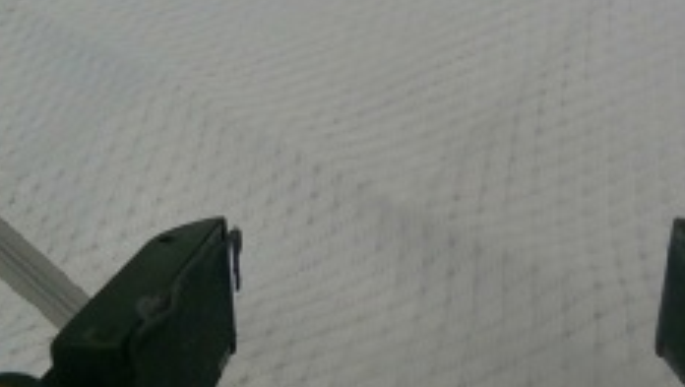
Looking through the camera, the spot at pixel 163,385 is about 7.4 cm away.
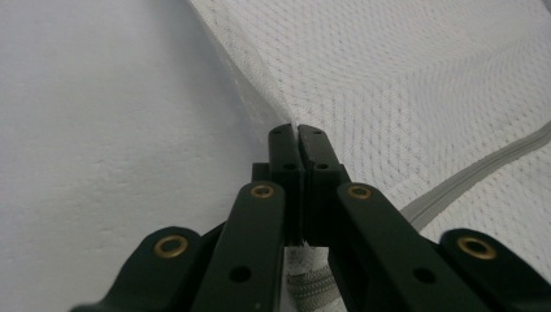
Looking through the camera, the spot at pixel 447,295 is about 4.8 cm away.
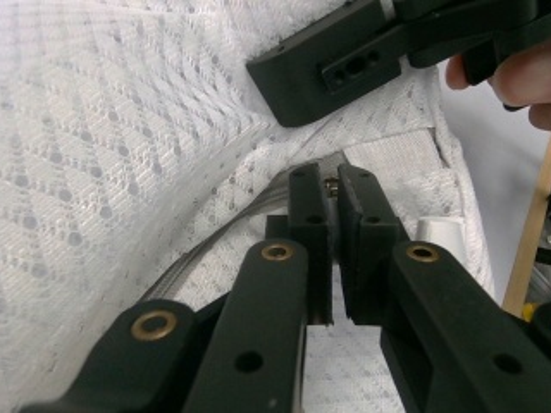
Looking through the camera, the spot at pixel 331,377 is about 11.7 cm away.
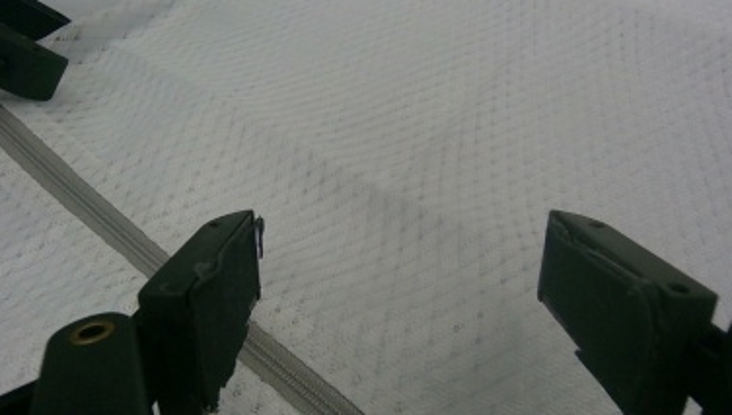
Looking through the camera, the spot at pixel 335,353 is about 13.2 cm away.
